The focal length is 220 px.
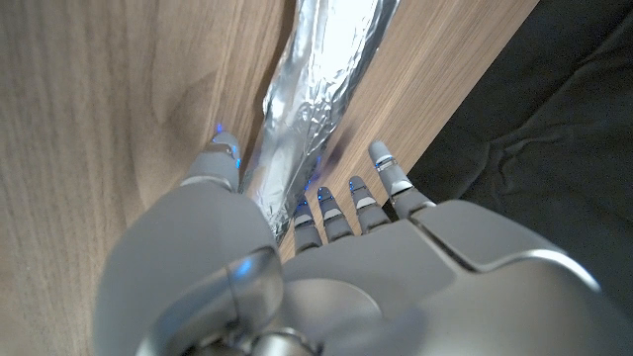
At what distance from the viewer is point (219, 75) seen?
123mm

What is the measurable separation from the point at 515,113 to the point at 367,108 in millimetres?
245

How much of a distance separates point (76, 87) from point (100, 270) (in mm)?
124

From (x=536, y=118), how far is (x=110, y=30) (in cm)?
42.2

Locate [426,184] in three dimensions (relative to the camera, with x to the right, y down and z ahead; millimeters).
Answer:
(200, 1, 383)

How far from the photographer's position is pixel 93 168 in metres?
0.117

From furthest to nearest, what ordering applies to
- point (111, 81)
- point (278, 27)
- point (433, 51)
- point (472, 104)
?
1. point (472, 104)
2. point (433, 51)
3. point (278, 27)
4. point (111, 81)

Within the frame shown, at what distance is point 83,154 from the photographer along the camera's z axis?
0.363 feet

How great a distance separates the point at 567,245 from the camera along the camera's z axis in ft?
0.845

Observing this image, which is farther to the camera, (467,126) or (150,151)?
(467,126)

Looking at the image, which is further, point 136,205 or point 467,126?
point 467,126

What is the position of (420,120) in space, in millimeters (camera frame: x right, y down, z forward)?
(143, -77, 288)

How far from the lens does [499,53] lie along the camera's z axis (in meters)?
0.320

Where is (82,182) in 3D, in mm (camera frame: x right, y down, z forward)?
(-122, -1, 118)

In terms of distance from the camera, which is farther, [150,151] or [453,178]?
[453,178]

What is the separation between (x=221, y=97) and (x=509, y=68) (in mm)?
393

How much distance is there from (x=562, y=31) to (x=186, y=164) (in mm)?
447

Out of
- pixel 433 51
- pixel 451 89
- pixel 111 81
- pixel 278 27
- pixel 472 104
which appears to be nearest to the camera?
pixel 111 81

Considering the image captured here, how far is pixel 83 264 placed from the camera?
0.147 m

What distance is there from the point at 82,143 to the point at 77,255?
0.079m

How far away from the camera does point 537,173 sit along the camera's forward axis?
0.918 feet

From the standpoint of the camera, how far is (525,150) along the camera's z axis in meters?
0.290

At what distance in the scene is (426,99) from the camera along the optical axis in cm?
26.4
